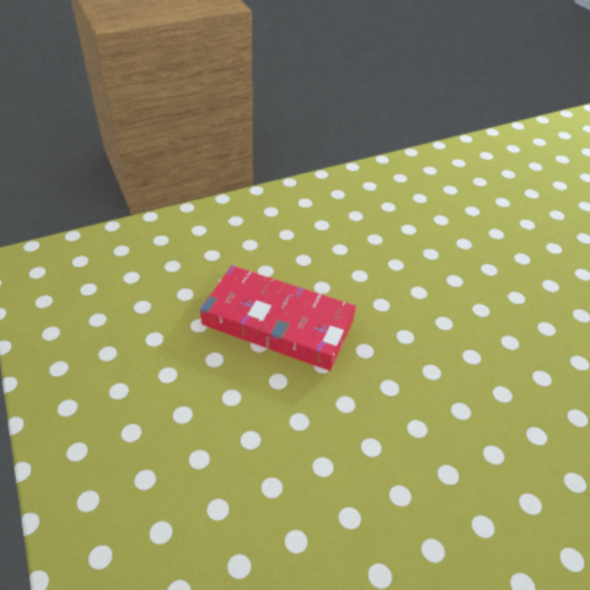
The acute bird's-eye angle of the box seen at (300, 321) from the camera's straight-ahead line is 71°.
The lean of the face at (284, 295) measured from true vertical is 90°.
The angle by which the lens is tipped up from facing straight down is 43°.
